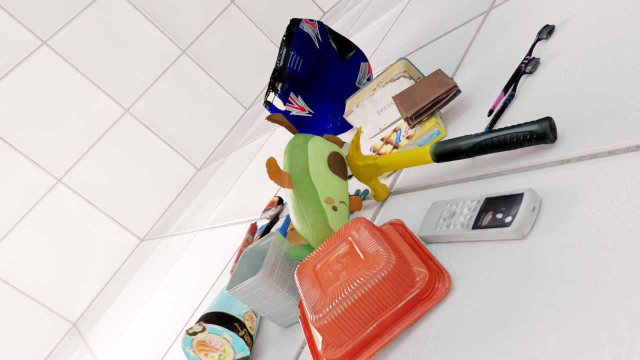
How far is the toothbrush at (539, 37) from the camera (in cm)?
67.9
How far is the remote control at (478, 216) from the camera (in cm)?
52.5
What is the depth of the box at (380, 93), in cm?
92.0
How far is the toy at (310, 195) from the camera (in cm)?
70.1
